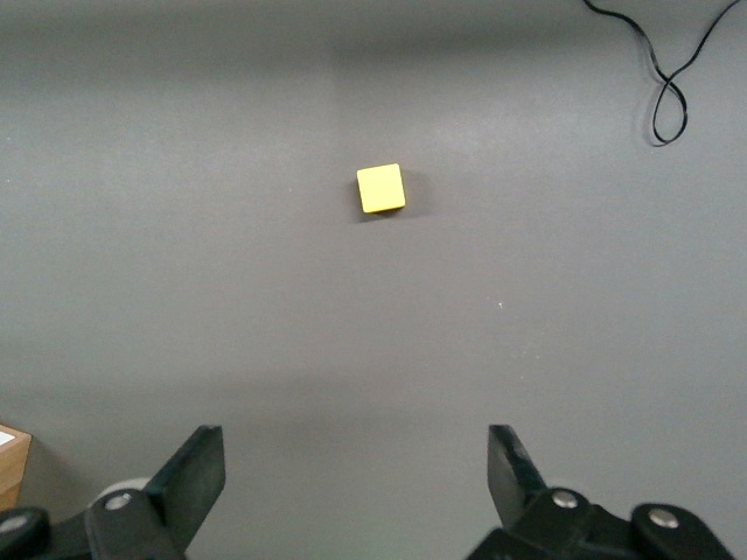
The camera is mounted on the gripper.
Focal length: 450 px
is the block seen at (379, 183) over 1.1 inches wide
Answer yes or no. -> Yes.
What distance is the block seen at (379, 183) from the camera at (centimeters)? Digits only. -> 52.0
